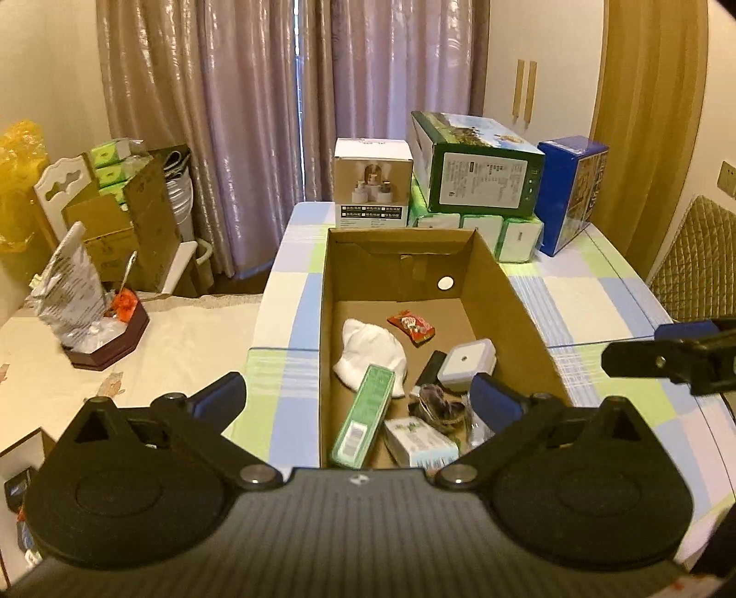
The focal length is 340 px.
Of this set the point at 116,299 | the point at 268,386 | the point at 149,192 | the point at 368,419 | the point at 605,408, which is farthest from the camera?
the point at 149,192

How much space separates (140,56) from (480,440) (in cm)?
190.8

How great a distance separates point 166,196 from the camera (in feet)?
3.866

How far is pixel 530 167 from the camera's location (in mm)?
509

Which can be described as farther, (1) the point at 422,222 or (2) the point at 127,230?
(2) the point at 127,230

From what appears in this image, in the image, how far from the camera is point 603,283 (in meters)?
0.580

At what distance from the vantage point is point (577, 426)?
77 mm

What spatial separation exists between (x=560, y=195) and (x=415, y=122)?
32.9 cm

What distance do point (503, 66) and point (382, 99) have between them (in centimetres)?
54.7

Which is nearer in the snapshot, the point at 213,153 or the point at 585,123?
the point at 585,123

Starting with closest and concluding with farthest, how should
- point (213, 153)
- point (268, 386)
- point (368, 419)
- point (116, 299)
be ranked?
point (368, 419) → point (268, 386) → point (116, 299) → point (213, 153)

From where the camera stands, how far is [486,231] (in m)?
0.586

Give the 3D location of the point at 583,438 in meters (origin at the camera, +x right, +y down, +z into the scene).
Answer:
(0.053, 0.035, 0.062)

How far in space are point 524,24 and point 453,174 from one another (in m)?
0.900

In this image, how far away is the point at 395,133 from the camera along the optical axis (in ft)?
4.679

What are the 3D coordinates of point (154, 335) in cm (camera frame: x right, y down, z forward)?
(-57.2, 12.5, 83.4)

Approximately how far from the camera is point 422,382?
40.9 cm

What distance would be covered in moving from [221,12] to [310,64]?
49.3cm

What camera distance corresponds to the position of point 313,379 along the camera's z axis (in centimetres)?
42.3

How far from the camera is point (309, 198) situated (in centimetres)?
162.8

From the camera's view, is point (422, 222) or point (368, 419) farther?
point (422, 222)

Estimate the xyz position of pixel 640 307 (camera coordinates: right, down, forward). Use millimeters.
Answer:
(570, 35, 520)

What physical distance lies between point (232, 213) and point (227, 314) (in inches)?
36.02
